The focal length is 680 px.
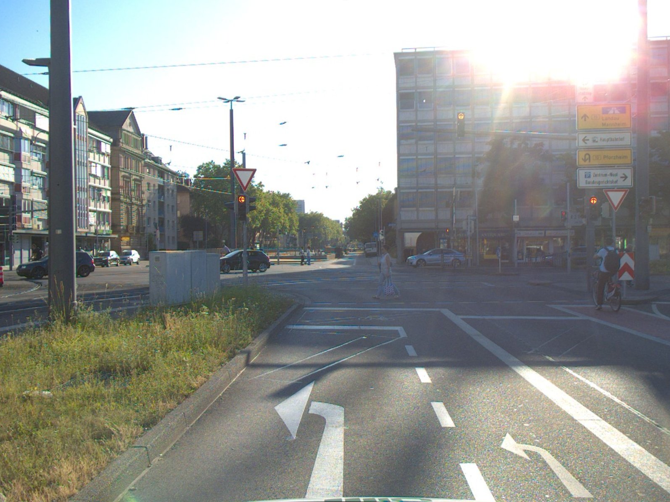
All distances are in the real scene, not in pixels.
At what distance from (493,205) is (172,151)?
3725 centimetres

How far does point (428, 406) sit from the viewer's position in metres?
6.66

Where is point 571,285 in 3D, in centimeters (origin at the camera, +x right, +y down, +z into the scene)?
(915, 127, 2608)

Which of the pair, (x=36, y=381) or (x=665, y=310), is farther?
(x=665, y=310)

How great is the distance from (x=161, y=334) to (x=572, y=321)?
9.06 meters

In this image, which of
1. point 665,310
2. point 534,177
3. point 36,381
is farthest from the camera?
point 534,177

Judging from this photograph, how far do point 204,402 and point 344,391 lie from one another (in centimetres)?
165

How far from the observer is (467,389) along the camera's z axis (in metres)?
7.49

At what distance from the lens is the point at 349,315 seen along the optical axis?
15.5 m

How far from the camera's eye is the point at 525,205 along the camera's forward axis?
6430cm

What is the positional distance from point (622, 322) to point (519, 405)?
8.63 m

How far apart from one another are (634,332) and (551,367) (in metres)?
4.74

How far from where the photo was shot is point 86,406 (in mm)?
6108

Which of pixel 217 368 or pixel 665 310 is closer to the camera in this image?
pixel 217 368

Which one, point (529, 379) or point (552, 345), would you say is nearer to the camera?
point (529, 379)

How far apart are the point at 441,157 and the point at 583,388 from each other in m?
59.0

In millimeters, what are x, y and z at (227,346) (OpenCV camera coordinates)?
(-1478, 1253, 9302)

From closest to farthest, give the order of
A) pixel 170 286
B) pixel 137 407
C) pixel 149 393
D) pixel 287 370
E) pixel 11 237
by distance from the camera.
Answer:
pixel 137 407 → pixel 149 393 → pixel 287 370 → pixel 170 286 → pixel 11 237

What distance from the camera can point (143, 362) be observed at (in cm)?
813

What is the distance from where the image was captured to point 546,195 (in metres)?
64.0

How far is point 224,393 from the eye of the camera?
710 centimetres

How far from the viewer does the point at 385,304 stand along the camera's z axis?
60.6 ft

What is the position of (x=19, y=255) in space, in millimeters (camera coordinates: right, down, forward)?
(-32188, 422, 69423)
